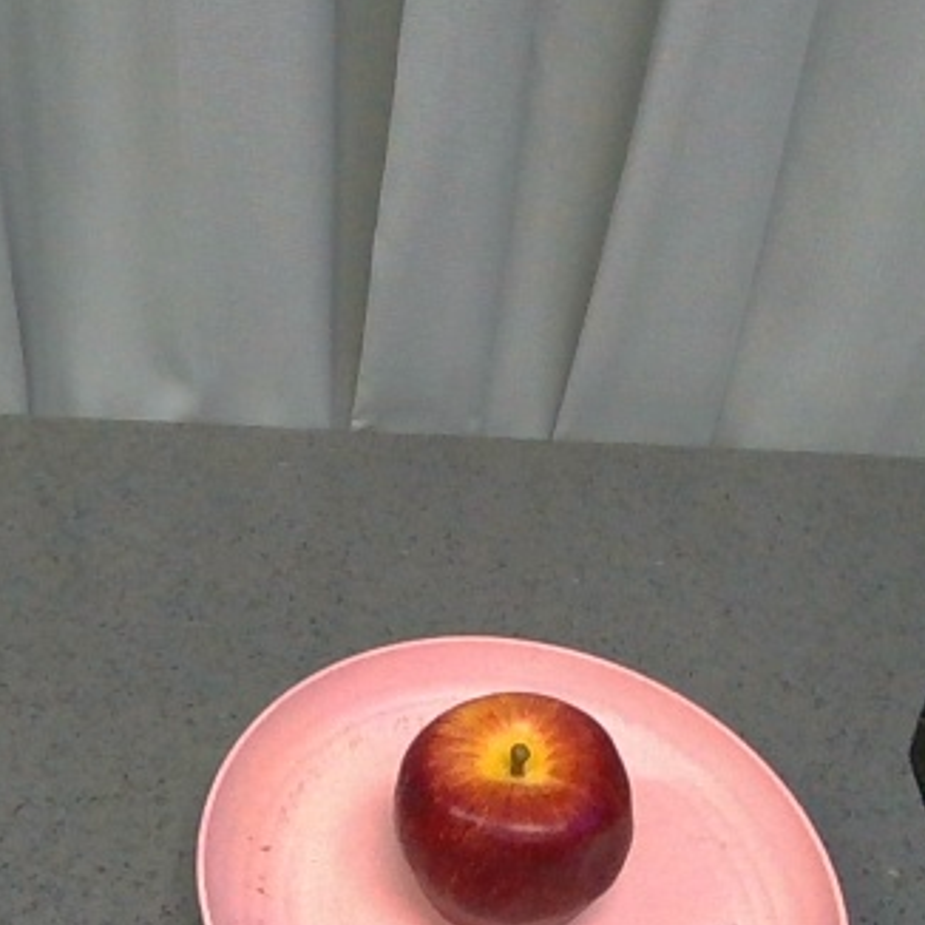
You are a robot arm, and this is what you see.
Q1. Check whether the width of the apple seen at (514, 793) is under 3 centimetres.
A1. no

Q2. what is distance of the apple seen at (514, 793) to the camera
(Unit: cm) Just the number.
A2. 36.4

